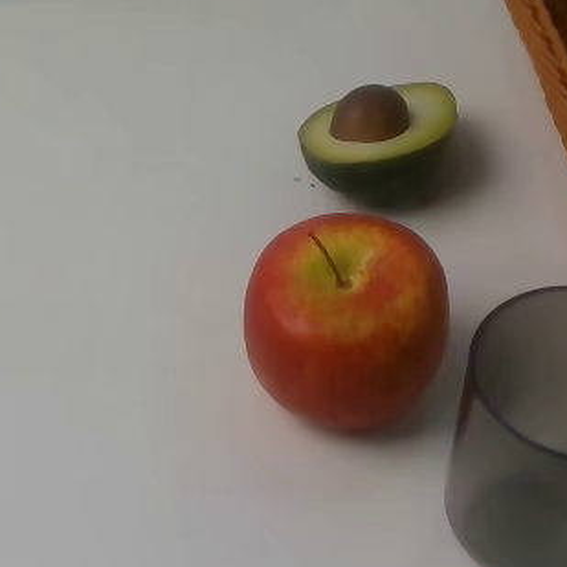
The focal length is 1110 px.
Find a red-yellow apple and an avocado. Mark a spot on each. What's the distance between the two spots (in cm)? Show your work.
Red-yellow apple: pixel (345, 322), depth ≈ 39.9 cm
Avocado: pixel (378, 133), depth ≈ 49.7 cm
Gap across the image ≈ 9.2 cm
Depth gap = 49.7 - 39.9 = 9.8 cm
Total distance = sqrt(gap across the image^2 + depth gap^2) = sqrt(9.2^2 + 9.8^2) = 13.4 cm
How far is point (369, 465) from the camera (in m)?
0.44
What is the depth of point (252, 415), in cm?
45.7
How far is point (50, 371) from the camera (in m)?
0.47
